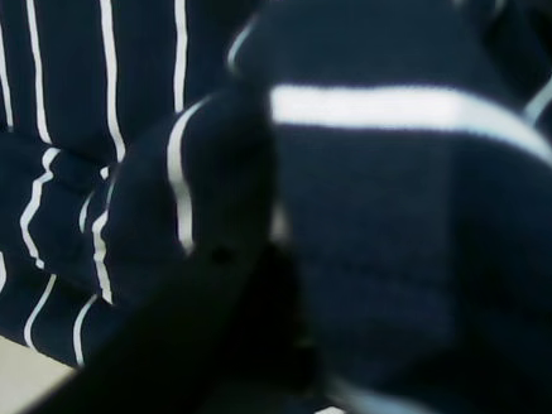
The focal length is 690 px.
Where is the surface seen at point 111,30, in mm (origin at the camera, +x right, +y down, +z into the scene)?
(-47, -52, 213)

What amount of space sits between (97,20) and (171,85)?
0.031 meters

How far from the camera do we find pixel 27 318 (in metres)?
0.284

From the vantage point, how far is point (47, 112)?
0.805ft

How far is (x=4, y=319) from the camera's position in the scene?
0.290 metres

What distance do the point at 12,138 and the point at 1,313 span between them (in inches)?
2.92

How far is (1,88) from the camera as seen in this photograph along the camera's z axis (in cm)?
25.4

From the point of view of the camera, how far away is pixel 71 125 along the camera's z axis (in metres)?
0.240

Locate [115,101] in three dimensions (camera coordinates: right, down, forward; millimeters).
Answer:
(-48, -33, 223)

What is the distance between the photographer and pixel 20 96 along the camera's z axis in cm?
25.0

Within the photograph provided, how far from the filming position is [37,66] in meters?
0.239

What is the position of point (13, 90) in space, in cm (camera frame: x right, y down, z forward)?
(-8.8, -4.0, 25.2)

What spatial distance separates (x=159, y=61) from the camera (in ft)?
0.681

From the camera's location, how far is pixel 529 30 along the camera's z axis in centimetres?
13.4
